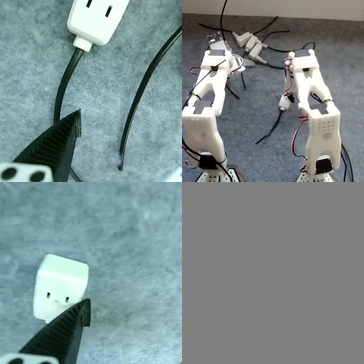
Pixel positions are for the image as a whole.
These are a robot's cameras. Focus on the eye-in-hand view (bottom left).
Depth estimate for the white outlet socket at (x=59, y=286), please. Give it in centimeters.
11.2 centimeters

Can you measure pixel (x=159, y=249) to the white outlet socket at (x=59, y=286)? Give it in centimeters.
7.1 centimeters

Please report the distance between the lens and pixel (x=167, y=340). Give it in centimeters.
19.5 centimeters

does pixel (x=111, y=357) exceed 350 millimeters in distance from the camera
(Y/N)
N

